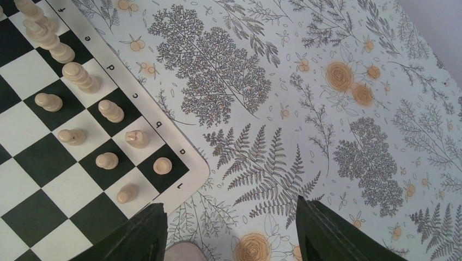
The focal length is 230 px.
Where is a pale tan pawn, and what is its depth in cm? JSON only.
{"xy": [39, 32], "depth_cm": 18.1}
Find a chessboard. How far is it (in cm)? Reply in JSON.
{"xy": [63, 210], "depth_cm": 21.4}
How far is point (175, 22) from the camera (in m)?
0.259
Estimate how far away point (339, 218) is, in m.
0.075
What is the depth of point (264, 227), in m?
0.257
